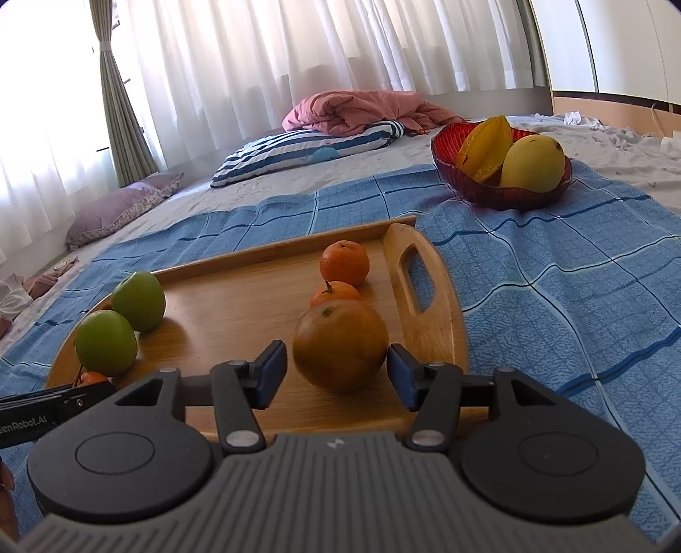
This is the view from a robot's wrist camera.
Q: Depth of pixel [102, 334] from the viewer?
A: 19.9 cm
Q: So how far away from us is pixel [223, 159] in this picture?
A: 155.3 cm
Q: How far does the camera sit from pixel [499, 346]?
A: 17.0 cm
